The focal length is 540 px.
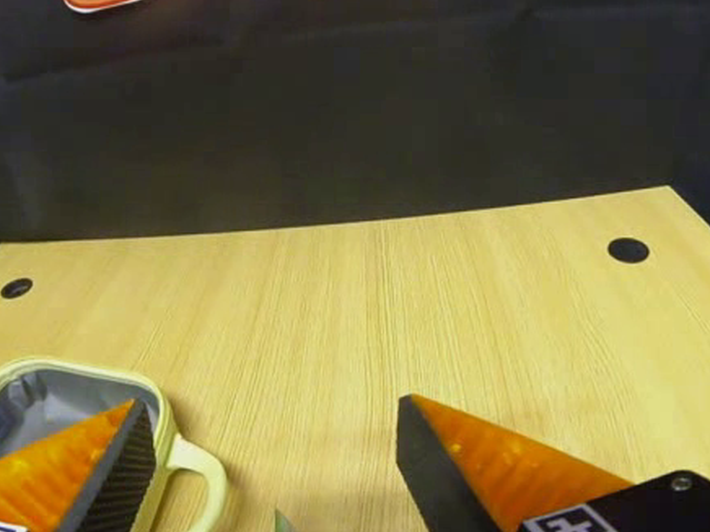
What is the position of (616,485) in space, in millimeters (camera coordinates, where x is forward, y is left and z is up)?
(102, -63, -61)

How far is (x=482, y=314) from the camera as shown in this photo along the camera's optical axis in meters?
0.546

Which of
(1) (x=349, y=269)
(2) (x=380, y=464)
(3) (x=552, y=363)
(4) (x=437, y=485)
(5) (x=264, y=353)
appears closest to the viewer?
(4) (x=437, y=485)

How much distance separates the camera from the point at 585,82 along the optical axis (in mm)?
561

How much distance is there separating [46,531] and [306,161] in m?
0.604

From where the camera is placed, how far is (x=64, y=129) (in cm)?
60.4

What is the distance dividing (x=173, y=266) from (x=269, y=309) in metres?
0.184

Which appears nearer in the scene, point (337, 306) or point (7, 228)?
point (337, 306)

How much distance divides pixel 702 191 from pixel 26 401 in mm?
924

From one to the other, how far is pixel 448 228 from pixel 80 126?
1.690ft

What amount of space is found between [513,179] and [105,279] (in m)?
0.579

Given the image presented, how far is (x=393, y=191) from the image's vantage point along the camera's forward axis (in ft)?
2.226

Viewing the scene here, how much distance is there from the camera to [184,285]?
65.0cm

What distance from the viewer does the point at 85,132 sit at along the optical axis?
1.999 feet

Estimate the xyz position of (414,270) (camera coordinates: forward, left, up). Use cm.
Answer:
(62.5, -7.1, -0.8)

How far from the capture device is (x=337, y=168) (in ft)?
2.144

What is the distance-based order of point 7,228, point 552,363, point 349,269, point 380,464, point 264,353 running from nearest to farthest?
point 380,464, point 552,363, point 264,353, point 349,269, point 7,228

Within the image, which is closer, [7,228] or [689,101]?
[689,101]

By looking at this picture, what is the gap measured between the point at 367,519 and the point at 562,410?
19.4 centimetres

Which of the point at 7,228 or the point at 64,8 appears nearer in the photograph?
the point at 64,8

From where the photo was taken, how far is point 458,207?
2.293 feet

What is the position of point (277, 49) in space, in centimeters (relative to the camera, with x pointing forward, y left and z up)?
(53.6, 8.1, 27.4)

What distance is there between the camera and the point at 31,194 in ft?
2.248
